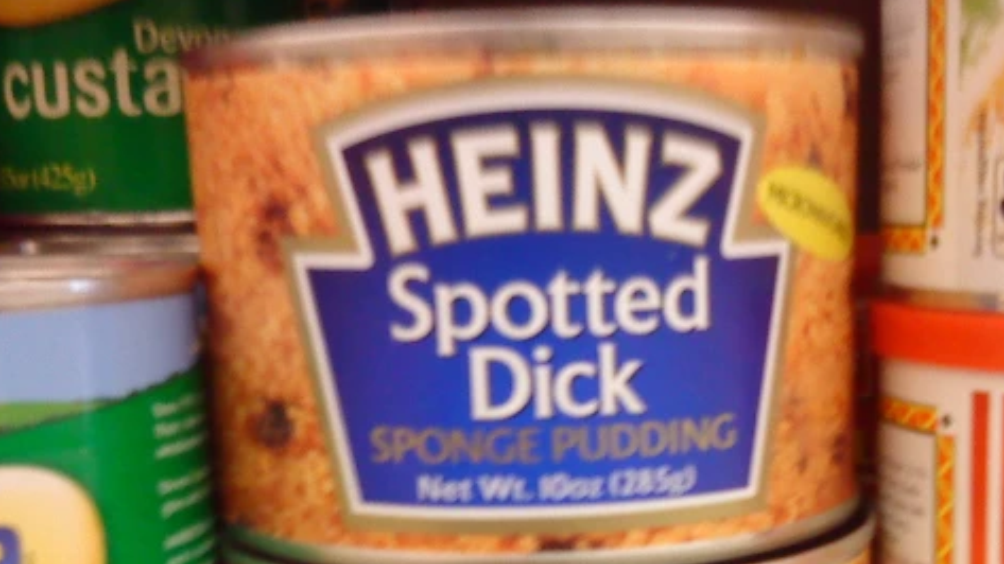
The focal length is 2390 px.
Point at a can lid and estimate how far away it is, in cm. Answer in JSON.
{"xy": [535, 39], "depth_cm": 30.1}
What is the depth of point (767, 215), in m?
0.32
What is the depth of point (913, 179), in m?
0.33
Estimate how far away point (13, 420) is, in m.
0.31
